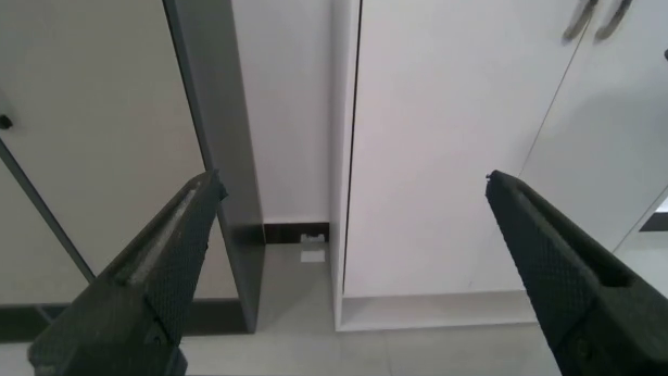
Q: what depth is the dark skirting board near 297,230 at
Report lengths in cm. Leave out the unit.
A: 88.5
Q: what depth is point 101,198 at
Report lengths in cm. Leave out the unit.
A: 50.6
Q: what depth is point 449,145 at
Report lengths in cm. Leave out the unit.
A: 44.2
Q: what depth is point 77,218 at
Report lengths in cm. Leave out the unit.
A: 52.7
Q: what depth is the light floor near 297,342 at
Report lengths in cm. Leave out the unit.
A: 66.9
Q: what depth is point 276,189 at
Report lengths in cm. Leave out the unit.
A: 86.3
